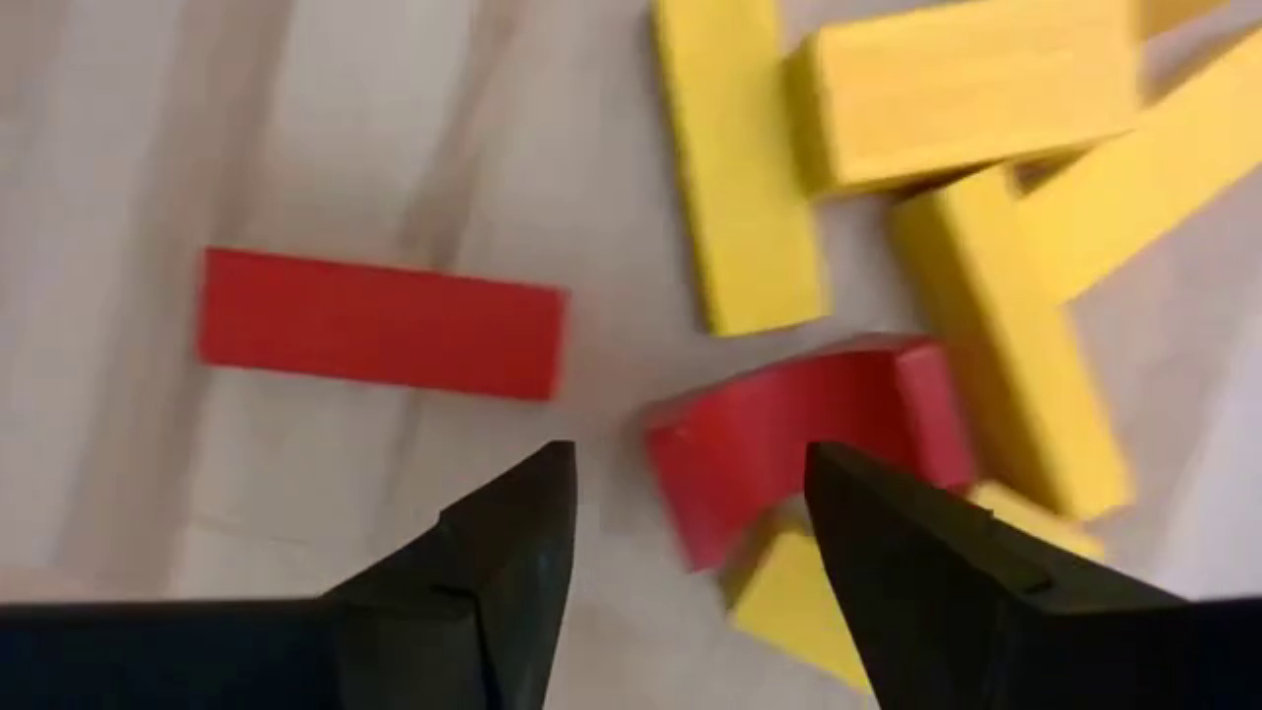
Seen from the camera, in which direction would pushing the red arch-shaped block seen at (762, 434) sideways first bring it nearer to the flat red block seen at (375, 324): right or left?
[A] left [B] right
[A]
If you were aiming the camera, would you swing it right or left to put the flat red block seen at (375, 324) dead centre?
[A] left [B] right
[A]
